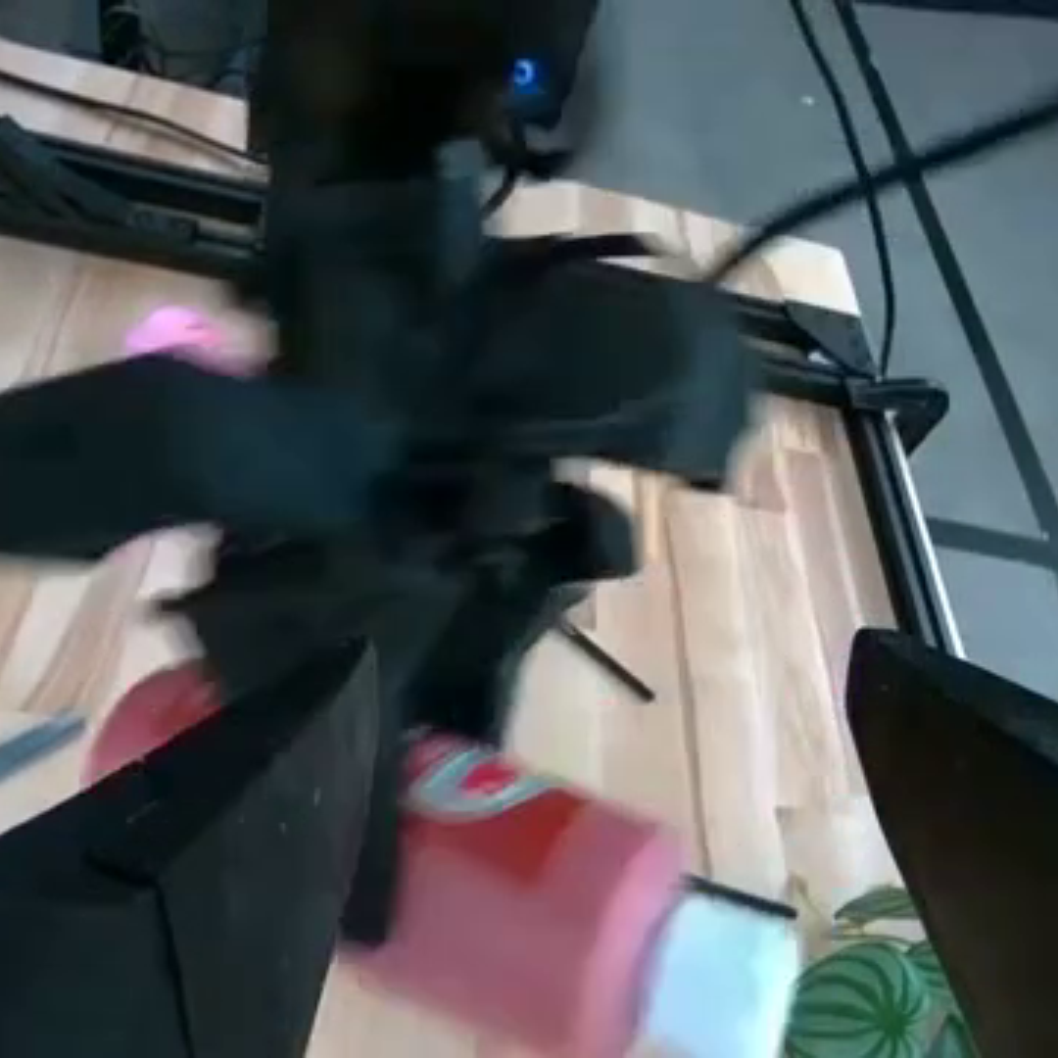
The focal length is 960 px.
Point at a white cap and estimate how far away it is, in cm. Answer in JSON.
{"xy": [721, 974], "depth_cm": 17.2}
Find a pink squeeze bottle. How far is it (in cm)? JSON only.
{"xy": [559, 941], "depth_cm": 17.3}
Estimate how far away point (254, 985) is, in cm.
7.3
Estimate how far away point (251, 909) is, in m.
0.071
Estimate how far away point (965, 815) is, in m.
0.089
